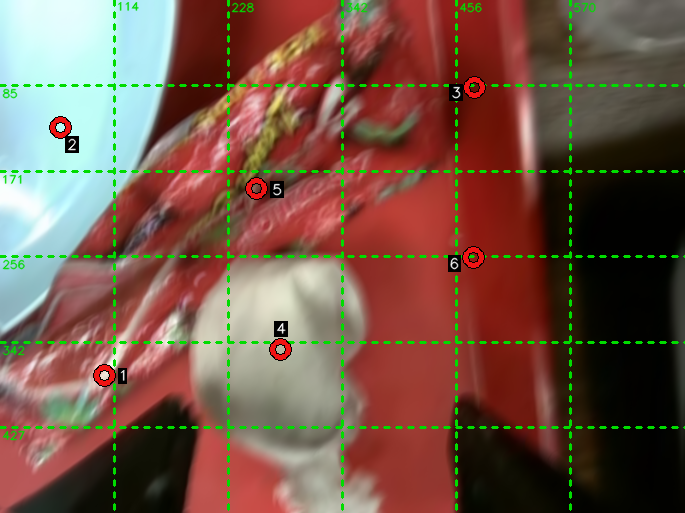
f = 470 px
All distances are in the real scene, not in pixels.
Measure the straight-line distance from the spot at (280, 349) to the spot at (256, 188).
Roughly 1.4 in.
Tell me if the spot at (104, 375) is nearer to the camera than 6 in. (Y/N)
Y.
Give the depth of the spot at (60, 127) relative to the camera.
Roughly 4.2 in.
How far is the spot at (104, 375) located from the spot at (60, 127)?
Roughly 2.4 in.
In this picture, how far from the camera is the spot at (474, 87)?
Roughly 4.5 in.
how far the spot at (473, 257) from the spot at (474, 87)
Roughly 1.7 in.
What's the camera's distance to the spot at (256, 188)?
Roughly 4.1 in.
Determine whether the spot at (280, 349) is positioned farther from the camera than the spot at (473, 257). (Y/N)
N.
